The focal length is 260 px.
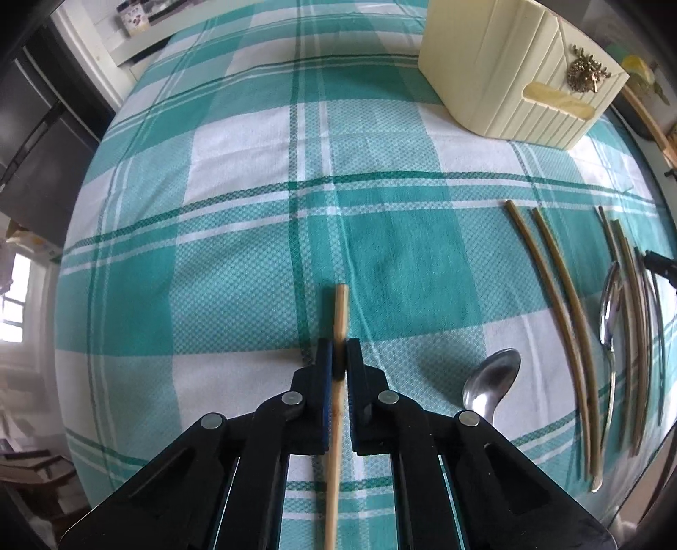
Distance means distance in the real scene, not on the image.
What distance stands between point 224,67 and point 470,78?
0.254 m

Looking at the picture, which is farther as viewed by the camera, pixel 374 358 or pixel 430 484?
pixel 374 358

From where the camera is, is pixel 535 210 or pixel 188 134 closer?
pixel 535 210

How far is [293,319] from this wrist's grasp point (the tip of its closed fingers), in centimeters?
2.6

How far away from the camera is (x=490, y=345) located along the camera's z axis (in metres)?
0.123

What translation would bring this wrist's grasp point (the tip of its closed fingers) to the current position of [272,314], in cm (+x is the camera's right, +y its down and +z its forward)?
(-3.3, -1.7, 0.2)

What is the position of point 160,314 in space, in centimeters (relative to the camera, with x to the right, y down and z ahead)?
(-10.8, 2.1, 13.4)

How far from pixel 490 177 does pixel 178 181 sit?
8.86 inches

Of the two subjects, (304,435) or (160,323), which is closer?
(304,435)

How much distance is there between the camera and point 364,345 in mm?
126

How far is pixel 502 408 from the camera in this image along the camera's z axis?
11.3cm

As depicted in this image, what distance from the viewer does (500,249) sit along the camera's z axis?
0.447ft

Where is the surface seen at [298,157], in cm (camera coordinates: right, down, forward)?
(-2.5, -8.1, 15.7)

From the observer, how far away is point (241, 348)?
0.418 ft

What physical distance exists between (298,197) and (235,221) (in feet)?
0.135

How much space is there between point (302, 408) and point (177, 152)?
0.688 feet

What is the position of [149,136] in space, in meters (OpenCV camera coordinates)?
(-0.184, -0.142, 0.178)

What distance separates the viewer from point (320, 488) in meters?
0.107

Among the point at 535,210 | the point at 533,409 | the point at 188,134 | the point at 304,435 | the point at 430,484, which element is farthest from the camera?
the point at 188,134

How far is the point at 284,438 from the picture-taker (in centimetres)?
6.4

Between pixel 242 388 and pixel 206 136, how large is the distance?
0.188 meters

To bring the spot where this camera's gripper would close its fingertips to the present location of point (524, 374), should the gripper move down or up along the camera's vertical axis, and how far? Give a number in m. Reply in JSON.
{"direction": "down", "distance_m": 0.020}

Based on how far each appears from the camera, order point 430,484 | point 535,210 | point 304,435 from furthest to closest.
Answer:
point 535,210 > point 304,435 > point 430,484

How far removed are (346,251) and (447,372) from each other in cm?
8.4

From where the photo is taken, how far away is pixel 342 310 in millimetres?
127

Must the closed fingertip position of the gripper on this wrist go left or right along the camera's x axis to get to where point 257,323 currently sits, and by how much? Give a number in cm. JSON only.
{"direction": "left", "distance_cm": 4.1}

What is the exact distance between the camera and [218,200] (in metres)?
0.151
